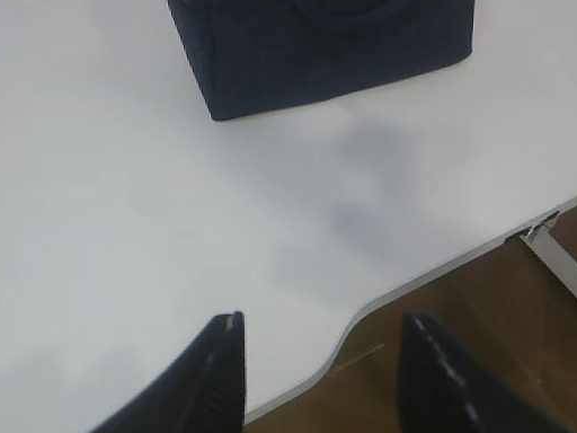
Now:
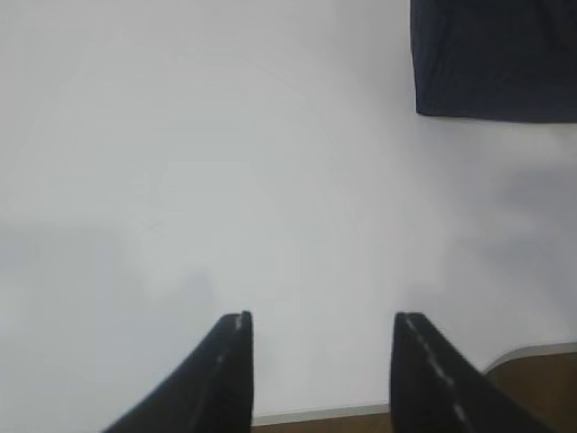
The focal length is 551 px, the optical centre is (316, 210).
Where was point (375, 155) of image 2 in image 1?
[185, 171]
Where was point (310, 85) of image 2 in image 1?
[96, 120]
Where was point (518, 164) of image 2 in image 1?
[318, 142]
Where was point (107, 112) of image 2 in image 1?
out of view
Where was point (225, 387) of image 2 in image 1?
on the gripper
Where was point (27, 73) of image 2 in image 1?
out of view
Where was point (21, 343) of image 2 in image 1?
out of view
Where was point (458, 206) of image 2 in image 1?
[276, 197]
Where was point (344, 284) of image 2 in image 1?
[190, 308]
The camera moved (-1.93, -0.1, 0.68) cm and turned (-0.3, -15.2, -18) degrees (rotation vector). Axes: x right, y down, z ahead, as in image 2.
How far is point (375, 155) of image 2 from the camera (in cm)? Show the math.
In image 1: (185, 171)
Lens distortion: small
Corrected for the turn = (185, 171) rotated by (0.3, 15.2, 18) degrees = (350, 154)
Shift in x = 350 − 375 = -25 px
Pixels from centre = 350 − 316 = 34 px
Depth = (focal length × move right − pixels from centre × move ahead) / shift = (551 × (-1.93) − 34 × 0.68) / (-25) = (-1063.43 − 23.12) / (-25) = -1086.55 / (-25) = 43.5 cm
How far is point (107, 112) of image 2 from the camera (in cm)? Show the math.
In image 1: out of view, so can't triangulate
Depth ≈ 45.3 cm
